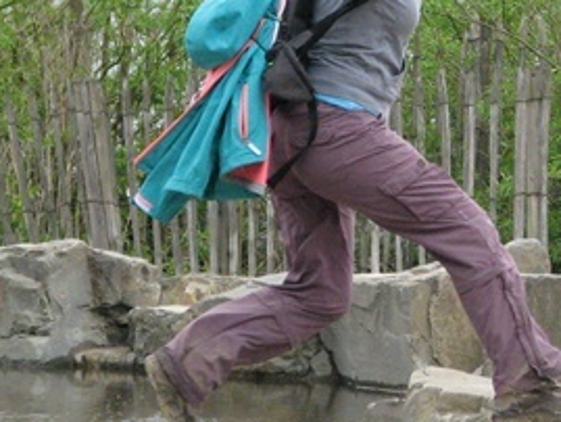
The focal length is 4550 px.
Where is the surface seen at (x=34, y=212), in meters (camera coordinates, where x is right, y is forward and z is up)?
(-1.22, 22.65, -0.01)

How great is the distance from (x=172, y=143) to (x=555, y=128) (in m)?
8.76

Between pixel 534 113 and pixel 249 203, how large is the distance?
2330 mm

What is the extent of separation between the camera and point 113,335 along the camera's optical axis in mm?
20406

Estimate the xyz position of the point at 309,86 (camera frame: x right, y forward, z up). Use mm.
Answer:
(80, 12410, 338)

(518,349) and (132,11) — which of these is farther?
(132,11)

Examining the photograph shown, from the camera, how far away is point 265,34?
41.2ft

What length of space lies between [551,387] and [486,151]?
27.9 ft

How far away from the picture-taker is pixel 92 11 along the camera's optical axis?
25.1 meters

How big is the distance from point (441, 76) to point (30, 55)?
4577mm

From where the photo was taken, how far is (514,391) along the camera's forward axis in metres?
13.1

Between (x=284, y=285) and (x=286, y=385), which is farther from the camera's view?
(x=286, y=385)

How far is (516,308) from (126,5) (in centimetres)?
1246

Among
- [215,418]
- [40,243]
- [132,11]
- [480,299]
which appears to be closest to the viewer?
[480,299]

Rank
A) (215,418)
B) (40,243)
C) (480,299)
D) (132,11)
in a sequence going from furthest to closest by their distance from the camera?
(132,11), (40,243), (215,418), (480,299)

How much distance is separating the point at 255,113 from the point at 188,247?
31.6 feet

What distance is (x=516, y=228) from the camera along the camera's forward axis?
2014 cm

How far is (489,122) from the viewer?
21478mm

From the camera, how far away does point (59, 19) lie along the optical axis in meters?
25.3

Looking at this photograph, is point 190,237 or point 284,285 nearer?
point 284,285

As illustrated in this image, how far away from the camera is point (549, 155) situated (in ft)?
69.3

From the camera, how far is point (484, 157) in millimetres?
21509

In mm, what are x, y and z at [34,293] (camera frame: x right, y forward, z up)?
(-1087, 20166, -364)
